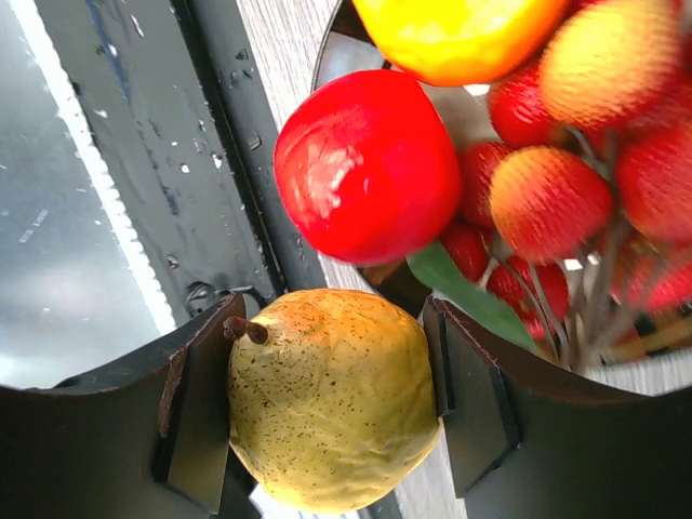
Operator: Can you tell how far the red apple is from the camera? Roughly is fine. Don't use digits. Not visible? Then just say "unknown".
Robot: one hundred forty-eight millimetres
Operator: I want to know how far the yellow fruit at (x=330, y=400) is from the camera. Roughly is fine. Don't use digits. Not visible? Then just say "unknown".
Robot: one hundred eleven millimetres
